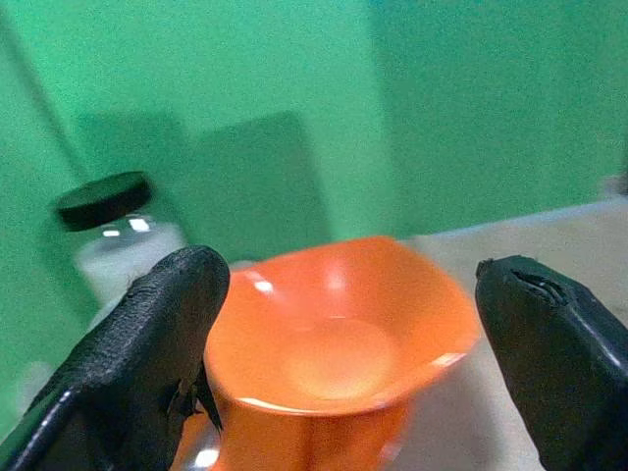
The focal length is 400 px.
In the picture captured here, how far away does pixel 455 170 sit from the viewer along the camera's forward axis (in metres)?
0.418

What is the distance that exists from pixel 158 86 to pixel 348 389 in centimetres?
33.8

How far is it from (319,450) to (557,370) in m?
0.216

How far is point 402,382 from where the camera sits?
0.215 metres

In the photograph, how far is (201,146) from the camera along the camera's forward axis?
0.424 meters

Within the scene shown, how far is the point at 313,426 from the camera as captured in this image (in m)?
0.263

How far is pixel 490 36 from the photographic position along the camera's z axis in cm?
35.8

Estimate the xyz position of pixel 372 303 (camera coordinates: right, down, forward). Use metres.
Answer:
(0.044, 0.055, 0.319)

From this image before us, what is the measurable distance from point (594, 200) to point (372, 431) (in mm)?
353

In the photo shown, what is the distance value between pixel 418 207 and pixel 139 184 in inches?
11.47

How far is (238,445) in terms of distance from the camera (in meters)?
0.267

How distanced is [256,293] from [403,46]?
262 mm

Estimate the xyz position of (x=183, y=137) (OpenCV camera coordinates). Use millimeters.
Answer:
(-142, -103, 421)

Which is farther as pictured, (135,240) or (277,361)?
(135,240)

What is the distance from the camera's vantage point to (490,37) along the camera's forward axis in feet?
1.176

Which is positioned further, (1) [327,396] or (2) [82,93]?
(2) [82,93]

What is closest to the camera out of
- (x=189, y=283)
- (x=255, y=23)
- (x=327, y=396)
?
(x=189, y=283)

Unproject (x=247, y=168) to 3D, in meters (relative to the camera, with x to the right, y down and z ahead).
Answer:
(-0.076, -0.073, 0.432)

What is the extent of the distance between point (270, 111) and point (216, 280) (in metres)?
0.337

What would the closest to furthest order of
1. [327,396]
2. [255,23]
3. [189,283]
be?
[189,283] < [327,396] < [255,23]

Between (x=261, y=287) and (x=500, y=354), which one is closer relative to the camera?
(x=500, y=354)

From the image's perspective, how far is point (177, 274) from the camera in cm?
8.0

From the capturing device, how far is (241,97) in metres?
0.399
